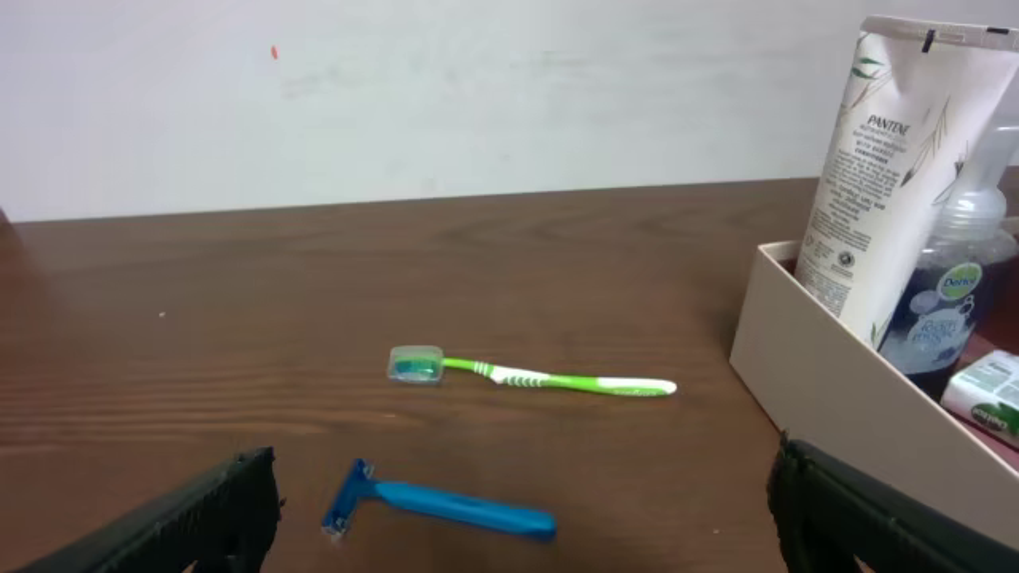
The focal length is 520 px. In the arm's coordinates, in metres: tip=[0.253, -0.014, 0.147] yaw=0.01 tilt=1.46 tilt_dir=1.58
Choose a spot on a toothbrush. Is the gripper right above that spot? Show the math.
Toothbrush: at (419, 363)
Spot straight below the gripper: below the picture
Offset right in the picture ≈ -0.064 m
Offset up in the picture ≈ 0.204 m
Picture right, in the arm's axes = (cos(yaw), sin(yaw)) = (cos(0.01), sin(0.01)) = (1.000, 0.010)
Picture up, in the arm's axes = (-sin(yaw), cos(yaw)) = (-0.010, 1.000)
Move = offset right × picture right + offset up × picture up = -0.064 × (1.000, 0.010) + 0.204 × (-0.010, 1.000) = (-0.066, 0.203) m
New position = tip + move = (0.253, -0.014) + (-0.066, 0.203) = (0.187, 0.189) m
Distance to move = √((-0.066)² + 0.203²) = 0.213 m
Lined up (within 0.02 m)? 0.213 ≥ 0.02, so no
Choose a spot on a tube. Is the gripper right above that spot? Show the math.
Tube: at (932, 70)
Spot straight below the gripper: below the picture
Offset right in the picture ≈ 0.174 m
Offset up in the picture ≈ 0.164 m
Picture right, in the arm's axes = (cos(yaw), sin(yaw)) = (cos(0.01), sin(0.01)) = (1.000, 0.010)
Picture up, in the arm's axes = (-sin(yaw), cos(yaw)) = (-0.010, 1.000)
Move = offset right × picture right + offset up × picture up = 0.174 × (1.000, 0.010) + 0.164 × (-0.010, 1.000) = (0.172, 0.166) m
New position = tip + move = (0.253, -0.014) + (0.172, 0.166) = (0.425, 0.152) m
Distance to move = √(0.172² + 0.166²) = 0.239 m
Lined up (within 0.02 m)? 0.239 ≥ 0.02, so no
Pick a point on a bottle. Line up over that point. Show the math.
Bottle: at (952, 287)
Spot straight below the gripper: below the picture
Offset right in the picture ≈ 0.238 m
Offset up in the picture ≈ 0.173 m
Picture right, in the arm's axes = (cos(yaw), sin(yaw)) = (cos(0.01), sin(0.01)) = (1.000, 0.010)
Picture up, in the arm's axes = (-sin(yaw), cos(yaw)) = (-0.010, 1.000)
Move = offset right × picture right + offset up × picture up = 0.238 × (1.000, 0.010) + 0.173 × (-0.010, 1.000) = (0.236, 0.175) m
New position = tip + move = (0.253, -0.014) + (0.236, 0.175) = (0.489, 0.161) m
Distance to move = √(0.236² + 0.175²) = 0.294 m
Lined up to begin with (within 0.02 m)? 0.294 ≥ 0.02, so no
